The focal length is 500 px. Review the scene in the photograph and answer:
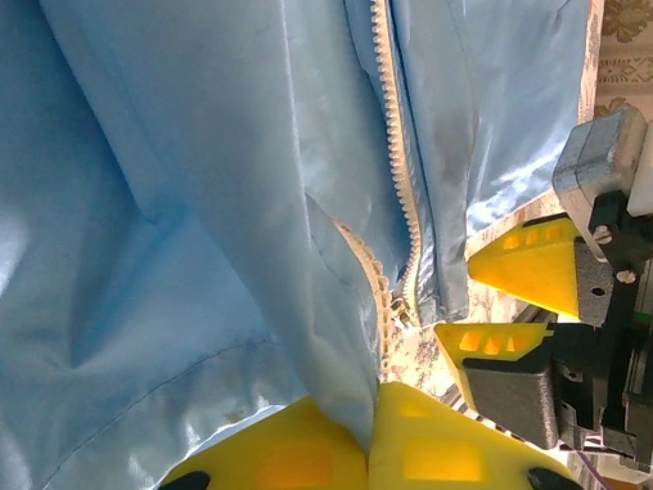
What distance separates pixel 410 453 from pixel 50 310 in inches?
3.61

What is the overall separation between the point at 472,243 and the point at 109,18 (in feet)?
0.893

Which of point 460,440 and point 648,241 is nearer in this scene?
point 460,440

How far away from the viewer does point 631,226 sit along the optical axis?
14.9 cm

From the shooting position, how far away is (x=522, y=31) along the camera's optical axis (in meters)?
0.286

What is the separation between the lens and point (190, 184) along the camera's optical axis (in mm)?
102

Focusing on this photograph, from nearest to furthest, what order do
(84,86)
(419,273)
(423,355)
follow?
1. (84,86)
2. (419,273)
3. (423,355)

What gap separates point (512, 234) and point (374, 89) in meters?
0.113

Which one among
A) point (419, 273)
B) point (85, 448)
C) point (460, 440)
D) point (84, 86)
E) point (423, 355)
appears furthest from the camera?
point (423, 355)

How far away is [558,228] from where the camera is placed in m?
0.237

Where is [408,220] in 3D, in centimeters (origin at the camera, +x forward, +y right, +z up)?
(22.5, 3.7, 1.1)

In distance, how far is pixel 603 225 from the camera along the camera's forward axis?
0.152 metres

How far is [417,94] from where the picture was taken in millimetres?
201

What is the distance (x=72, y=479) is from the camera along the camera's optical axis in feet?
0.416

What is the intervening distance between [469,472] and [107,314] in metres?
0.100

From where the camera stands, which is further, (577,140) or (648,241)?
(577,140)

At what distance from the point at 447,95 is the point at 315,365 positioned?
16.9 centimetres

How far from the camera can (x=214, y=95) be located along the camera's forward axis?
0.096 meters

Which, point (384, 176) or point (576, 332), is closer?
point (576, 332)

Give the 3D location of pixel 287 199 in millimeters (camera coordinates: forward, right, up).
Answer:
(101, -8, 9)

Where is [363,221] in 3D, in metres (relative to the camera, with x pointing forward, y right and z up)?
(0.211, 0.016, 0.010)

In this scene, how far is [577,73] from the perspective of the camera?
308 mm

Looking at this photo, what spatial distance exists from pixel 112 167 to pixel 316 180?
0.079 metres
